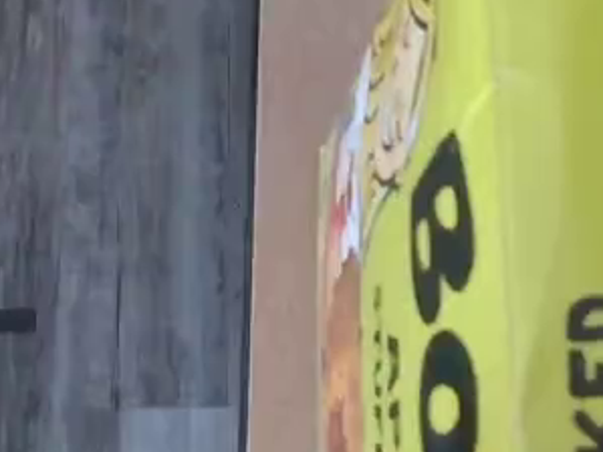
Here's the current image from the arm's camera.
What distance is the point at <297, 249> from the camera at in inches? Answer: 11.0 in.
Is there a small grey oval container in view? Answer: No.
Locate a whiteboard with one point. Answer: No whiteboard in view.
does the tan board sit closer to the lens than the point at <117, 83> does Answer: Yes.
